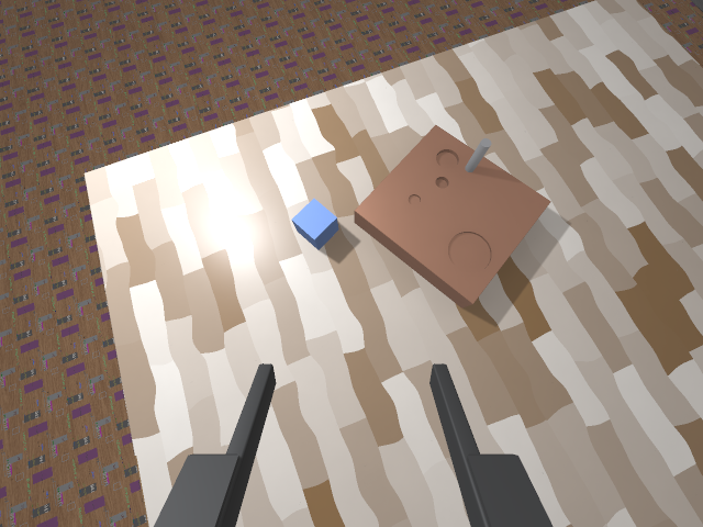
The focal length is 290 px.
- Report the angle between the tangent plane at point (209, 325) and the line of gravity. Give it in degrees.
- ~90 deg
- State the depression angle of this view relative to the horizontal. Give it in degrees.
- ~74 deg
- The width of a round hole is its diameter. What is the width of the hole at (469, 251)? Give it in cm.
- ~5 centimetres
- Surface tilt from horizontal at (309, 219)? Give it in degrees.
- ~0 deg
